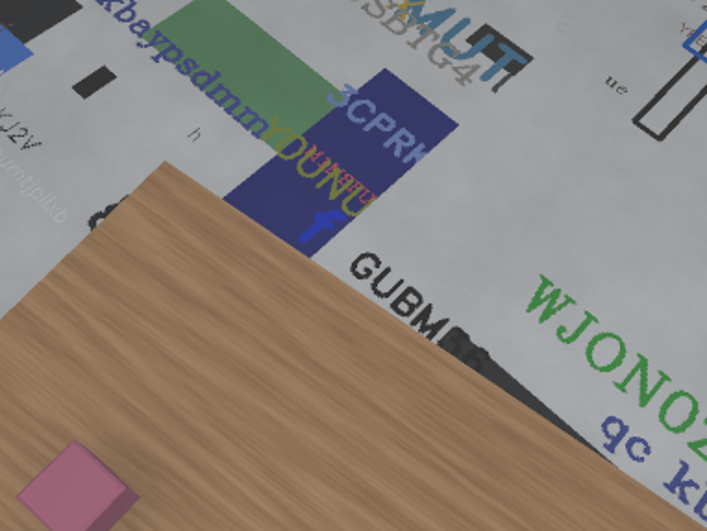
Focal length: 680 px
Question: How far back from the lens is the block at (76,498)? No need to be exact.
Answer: The depth of the block at (76,498) is 203 millimeters.

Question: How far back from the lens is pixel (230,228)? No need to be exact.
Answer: The depth of pixel (230,228) is 275 millimeters.

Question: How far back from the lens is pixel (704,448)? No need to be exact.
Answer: The depth of pixel (704,448) is 250 millimeters.

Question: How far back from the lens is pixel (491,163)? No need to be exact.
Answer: The depth of pixel (491,163) is 301 millimeters.

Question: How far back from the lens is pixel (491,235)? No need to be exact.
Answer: The depth of pixel (491,235) is 284 millimeters.

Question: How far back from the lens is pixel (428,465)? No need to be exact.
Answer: The depth of pixel (428,465) is 238 millimeters.

